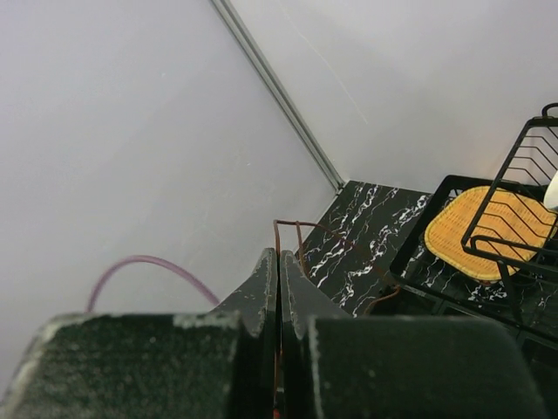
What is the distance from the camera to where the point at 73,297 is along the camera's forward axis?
0.74 m

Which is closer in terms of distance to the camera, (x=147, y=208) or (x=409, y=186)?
(x=147, y=208)

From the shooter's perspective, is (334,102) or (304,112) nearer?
(334,102)

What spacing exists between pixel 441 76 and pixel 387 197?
40.7 cm

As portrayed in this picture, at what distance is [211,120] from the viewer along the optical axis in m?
0.84

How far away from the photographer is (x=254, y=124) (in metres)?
0.92

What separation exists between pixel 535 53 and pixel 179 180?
71.9 centimetres

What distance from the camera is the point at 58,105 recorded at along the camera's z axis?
0.66 metres

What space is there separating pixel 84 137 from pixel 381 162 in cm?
71.1

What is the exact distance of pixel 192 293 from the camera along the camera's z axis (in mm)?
913

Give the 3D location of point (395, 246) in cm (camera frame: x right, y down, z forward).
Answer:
(27.7, 8.2, 83.7)

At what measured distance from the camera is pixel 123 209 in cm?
76.8

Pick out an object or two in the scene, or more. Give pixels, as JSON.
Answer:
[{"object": "red-brown wire", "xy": [300, 224]}]

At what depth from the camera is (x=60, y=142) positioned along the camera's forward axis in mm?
674

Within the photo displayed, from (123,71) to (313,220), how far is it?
648 mm

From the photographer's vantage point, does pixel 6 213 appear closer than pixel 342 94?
Yes

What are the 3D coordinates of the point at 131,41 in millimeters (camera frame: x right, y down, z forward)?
(-317, -360, 709)

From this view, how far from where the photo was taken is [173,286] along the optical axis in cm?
87.6
